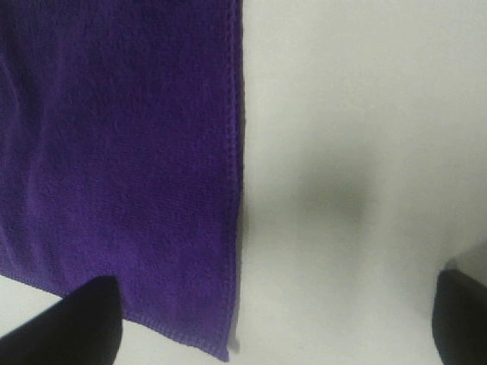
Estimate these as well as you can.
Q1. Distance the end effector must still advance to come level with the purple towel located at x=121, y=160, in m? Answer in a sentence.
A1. Along the gripper's pointing direction, the purple towel located at x=121, y=160 lies ahead of the fingertips by 0.055 m.

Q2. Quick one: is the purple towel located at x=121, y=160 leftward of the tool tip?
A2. yes

